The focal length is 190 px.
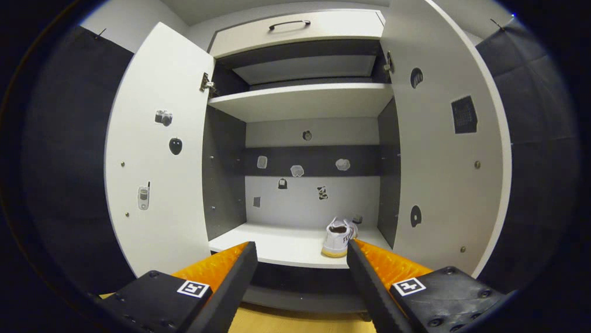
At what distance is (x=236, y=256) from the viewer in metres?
0.12

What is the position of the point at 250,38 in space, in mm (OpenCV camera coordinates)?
(-132, -411, 405)

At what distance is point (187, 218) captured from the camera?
375 millimetres

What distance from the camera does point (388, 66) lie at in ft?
1.08

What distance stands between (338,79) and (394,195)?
52.2 cm

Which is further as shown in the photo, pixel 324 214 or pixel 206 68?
pixel 324 214

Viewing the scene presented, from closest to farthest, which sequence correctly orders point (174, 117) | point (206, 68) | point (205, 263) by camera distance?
point (205, 263) < point (174, 117) < point (206, 68)

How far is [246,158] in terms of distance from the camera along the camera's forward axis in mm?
726

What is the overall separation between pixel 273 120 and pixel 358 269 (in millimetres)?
667

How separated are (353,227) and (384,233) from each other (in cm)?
10.2

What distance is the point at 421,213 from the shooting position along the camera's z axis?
0.758 feet

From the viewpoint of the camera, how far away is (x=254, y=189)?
713 mm

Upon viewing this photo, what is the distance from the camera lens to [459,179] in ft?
0.47

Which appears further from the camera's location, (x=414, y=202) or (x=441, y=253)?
(x=414, y=202)

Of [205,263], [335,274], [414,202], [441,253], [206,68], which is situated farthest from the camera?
[335,274]

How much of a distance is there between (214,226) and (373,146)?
23.85 inches

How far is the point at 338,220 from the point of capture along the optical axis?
513mm

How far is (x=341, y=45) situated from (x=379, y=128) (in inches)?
13.72

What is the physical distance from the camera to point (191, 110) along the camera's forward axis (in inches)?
15.10

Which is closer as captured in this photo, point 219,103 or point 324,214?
point 219,103

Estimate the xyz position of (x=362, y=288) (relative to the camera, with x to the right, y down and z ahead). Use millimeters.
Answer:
(42, 90, 91)

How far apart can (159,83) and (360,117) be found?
0.64 m

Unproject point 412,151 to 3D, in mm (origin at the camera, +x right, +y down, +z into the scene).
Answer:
(203, -28, 279)
